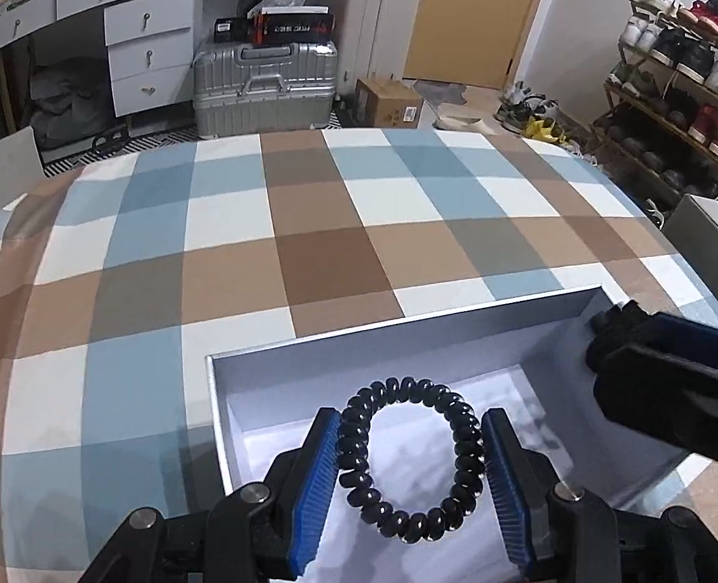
Please give distance of the spot at <345, 551> from the spot at <699, 306>. In millimetres, please. Number only. Answer: 372
I'm wondering how far the spot at <196, 148> is from the spot at <533, 204>. In millimetres, please. Number only. Answer: 326
Is the distance from the camera to the spot at <345, 551> smaller than the distance from the camera to the spot at <243, 537>? Answer: nope
How far apart are the spot at <510, 152> and the spot at <243, 537> in real space, point to point (millimetres)? Number only. Answer: 446
What's the camera's distance to the spot at <699, 306> (millimetres)? Number only. Answer: 268
What's the depth of the spot at <533, 204> in this frame (millimetres)? Number only. Answer: 330
